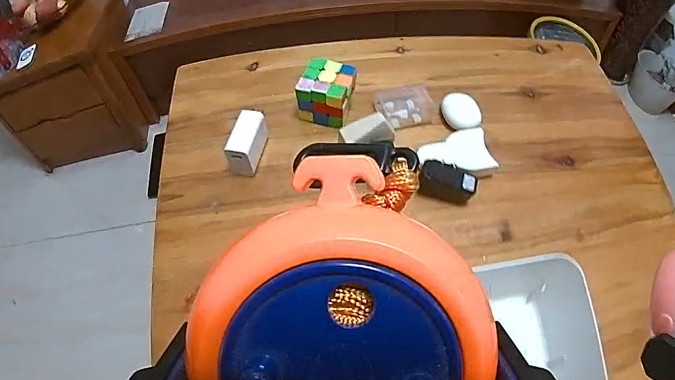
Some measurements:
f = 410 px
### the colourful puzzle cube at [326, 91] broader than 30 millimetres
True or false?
True

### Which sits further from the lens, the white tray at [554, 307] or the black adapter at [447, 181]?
The black adapter

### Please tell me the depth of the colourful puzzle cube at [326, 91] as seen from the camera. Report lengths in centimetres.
41.6 centimetres

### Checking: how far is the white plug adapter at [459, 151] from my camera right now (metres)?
0.419 metres

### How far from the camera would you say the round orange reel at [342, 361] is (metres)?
0.082 metres

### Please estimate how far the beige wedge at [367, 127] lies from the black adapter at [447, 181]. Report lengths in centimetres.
9.8 centimetres

